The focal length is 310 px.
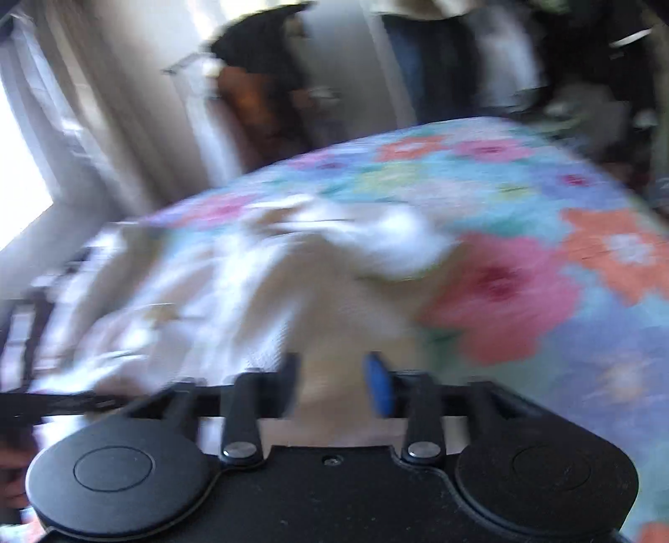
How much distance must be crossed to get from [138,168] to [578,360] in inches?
64.98

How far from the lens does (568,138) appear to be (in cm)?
96.0

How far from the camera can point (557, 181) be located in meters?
0.353

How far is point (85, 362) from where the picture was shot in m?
0.386

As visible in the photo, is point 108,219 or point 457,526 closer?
point 457,526

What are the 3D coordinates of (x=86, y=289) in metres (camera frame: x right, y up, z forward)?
(-0.501, -0.001, 0.501)

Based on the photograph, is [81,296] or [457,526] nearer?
[457,526]

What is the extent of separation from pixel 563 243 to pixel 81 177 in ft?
6.032

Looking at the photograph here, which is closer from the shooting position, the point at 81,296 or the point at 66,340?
the point at 66,340

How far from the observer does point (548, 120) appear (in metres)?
0.940

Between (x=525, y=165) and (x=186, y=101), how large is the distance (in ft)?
4.145

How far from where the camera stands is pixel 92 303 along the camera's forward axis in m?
0.499

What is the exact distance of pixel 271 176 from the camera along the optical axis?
80.5cm

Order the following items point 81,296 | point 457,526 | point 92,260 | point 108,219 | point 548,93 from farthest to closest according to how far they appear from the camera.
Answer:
point 108,219, point 548,93, point 92,260, point 81,296, point 457,526

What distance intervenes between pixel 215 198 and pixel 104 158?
809 mm

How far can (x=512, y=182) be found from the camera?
38.9 centimetres

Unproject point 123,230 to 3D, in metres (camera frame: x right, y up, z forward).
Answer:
(-0.500, 0.141, 0.629)

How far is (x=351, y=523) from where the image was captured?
0.038 m

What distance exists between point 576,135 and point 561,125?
10.4cm

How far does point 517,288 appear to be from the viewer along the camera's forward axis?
25.2 cm

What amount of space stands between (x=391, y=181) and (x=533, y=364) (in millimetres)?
410

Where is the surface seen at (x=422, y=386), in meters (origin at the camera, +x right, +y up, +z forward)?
(0.027, -0.029, 0.086)

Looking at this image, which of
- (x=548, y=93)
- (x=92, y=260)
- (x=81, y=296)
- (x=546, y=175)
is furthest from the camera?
(x=548, y=93)
